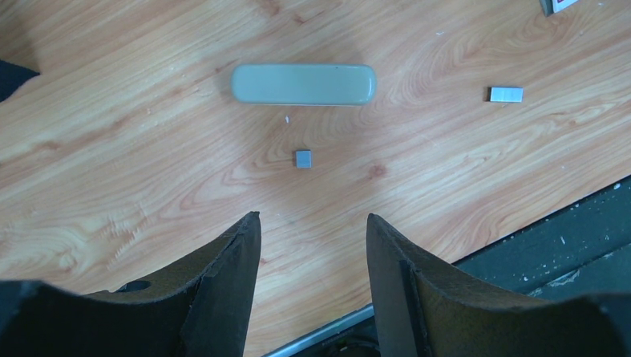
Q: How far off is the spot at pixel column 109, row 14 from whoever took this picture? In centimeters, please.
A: Somewhere near 26.4 cm.
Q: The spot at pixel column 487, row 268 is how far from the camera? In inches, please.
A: 13.1 in, roughly.
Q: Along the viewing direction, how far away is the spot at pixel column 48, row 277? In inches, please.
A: About 11.8 in.
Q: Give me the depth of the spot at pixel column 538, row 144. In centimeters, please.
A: It's about 31.5 cm away.
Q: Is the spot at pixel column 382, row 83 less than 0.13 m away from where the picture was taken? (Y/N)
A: N.
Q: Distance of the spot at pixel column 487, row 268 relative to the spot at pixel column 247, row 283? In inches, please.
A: Straight line: 11.5 in.
